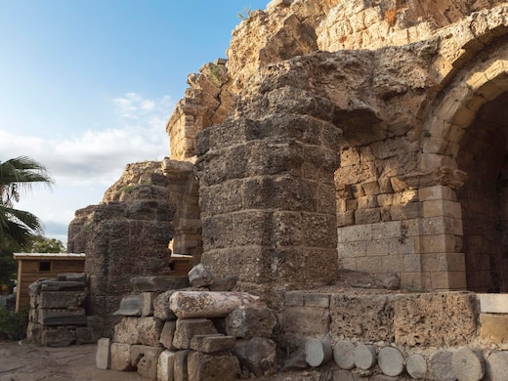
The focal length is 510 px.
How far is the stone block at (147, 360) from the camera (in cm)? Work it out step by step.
Opposite edges: (147, 346), (148, 378)
Real span ~ 27.6 cm
Span in pixels = sqrt((148 - 147)**2 + (378 - 346)**2) = 32 px
Distance from the camera = focal length * real span / span in pixels = 510 * 27.6 / 32 = 439.9 cm
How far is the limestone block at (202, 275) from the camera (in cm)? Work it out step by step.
Opposite edges: (188, 277), (213, 277)
Real span ~ 23.7 cm
Span in pixels = 213 - 188 = 25 px
Distance from the camera = focal length * real span / span in pixels = 510 * 23.7 / 25 = 483.5 cm
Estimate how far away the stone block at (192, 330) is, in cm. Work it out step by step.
Opposite edges: (173, 334), (218, 332)
Real span ~ 35.0 cm
Span in pixels = sqrt((218 - 173)**2 + (334 - 332)**2) = 45 px
Distance from the camera = focal length * real span / span in pixels = 510 * 35.0 / 45 = 396.7 cm
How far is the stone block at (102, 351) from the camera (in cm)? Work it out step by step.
Opposite edges: (104, 337), (102, 369)
Real span ~ 30.7 cm
Span in pixels = sqrt((104 - 102)**2 + (369 - 337)**2) = 32 px
Distance from the camera = focal length * real span / span in pixels = 510 * 30.7 / 32 = 489.3 cm
